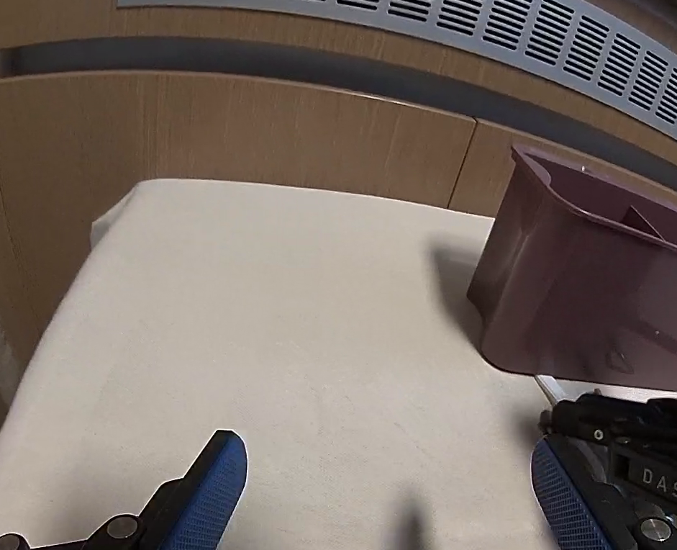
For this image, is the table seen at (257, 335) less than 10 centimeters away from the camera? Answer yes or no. No.
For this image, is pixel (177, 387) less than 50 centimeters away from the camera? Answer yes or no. Yes.
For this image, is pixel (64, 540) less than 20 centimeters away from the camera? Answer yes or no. Yes.
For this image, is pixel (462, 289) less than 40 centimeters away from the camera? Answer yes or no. Yes.
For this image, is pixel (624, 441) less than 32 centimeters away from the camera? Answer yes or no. Yes.
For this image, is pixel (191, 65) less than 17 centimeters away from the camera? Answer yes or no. No.
